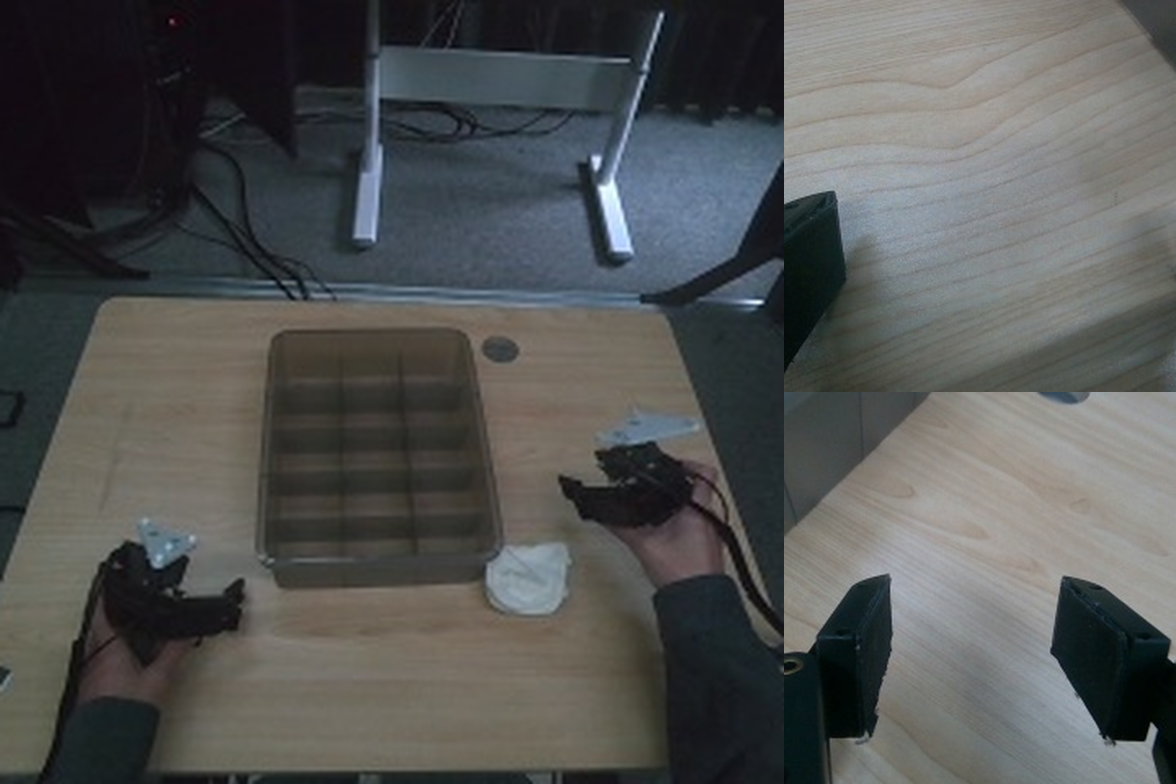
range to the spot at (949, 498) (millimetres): 215
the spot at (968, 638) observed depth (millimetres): 177
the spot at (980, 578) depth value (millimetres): 194
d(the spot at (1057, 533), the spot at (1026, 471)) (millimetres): 50
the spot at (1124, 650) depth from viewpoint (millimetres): 75
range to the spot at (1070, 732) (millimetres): 168
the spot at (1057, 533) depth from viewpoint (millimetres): 220
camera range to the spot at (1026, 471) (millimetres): 238
